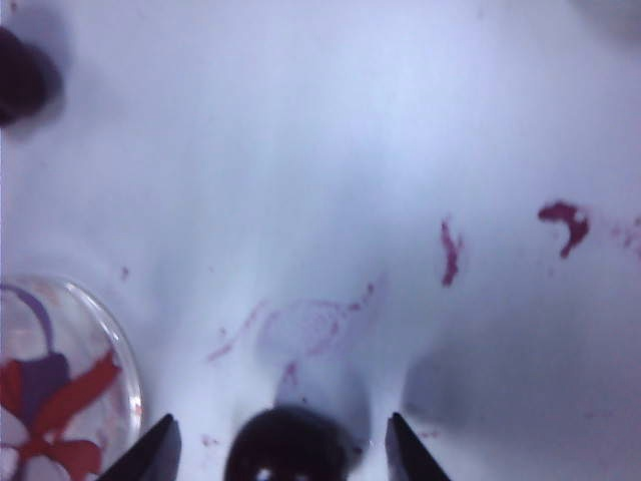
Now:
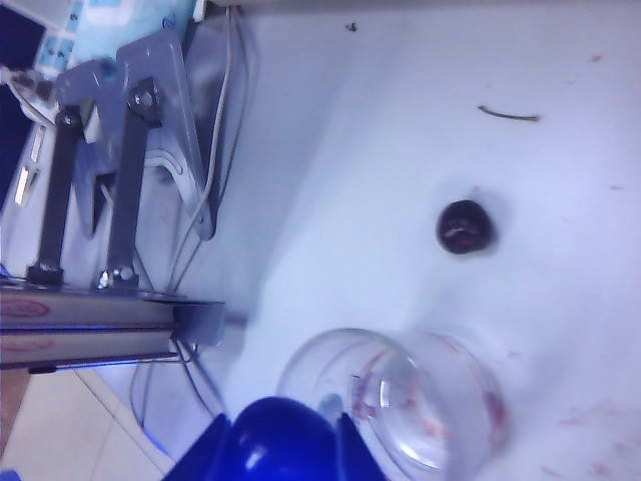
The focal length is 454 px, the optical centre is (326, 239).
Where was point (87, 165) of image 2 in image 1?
out of view
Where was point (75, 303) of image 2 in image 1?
out of view
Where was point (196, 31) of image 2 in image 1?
out of view
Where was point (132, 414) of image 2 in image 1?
out of view
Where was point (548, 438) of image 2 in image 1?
[202, 390]
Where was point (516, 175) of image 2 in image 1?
out of view
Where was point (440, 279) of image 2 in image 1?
[1, 183]
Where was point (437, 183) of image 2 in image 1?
out of view
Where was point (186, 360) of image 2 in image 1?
out of view
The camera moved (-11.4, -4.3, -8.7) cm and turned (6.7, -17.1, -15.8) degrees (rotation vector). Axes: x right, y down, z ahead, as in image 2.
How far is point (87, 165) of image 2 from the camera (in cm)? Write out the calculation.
Same point in image 1: out of view, so can't triangulate
Depth by eye: about 43.2 cm
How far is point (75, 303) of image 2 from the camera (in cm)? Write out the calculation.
Same point in image 1: out of view, so can't triangulate
Depth by eye: about 27.1 cm
